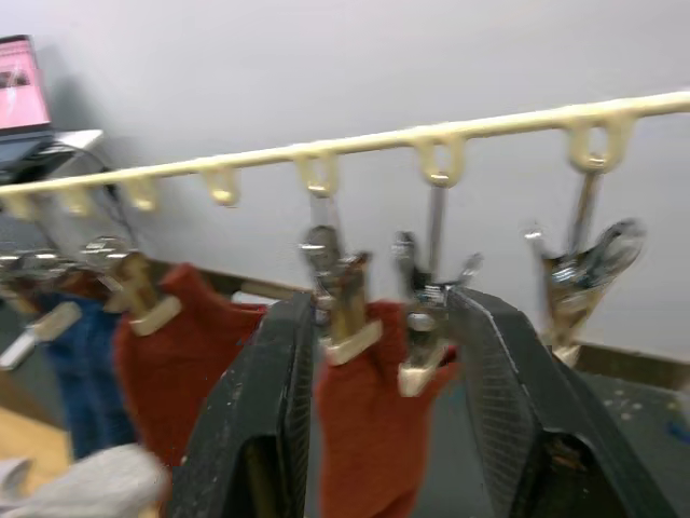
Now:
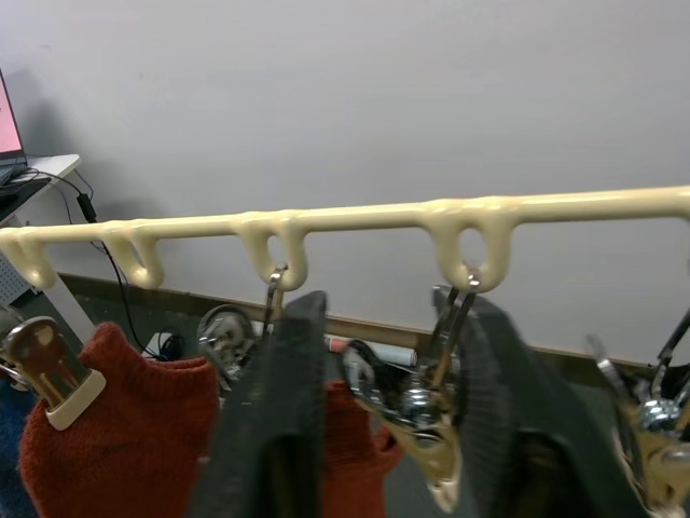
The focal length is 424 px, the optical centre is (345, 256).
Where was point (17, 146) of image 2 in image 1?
[45, 119]
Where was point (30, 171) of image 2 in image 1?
[57, 143]
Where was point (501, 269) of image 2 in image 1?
moved
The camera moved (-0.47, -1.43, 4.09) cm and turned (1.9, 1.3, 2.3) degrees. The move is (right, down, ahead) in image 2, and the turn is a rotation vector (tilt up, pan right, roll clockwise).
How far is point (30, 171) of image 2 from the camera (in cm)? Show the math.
In image 1: (57, 143)
Lens distortion: small
With the camera's turn undone = (57, 143) rotated by (-1.9, -1.3, -2.3) degrees = (41, 168)
Parallax in x = 41 - 30 = 11 px
Pixels from centre = 41 - 345 = -304 px
Depth = (focal length · move right - pixels from centre · move ahead) / parallax = (424 · (-0.47) - (-304) · 4.09) / 11 = (-199.28 - (-1243.36)) / 11 = 1044.08 / 11 = 94.9 cm
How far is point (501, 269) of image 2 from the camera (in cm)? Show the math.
In image 1: it moved, so can't triangulate
Depth by eye ≈ 8.9 cm
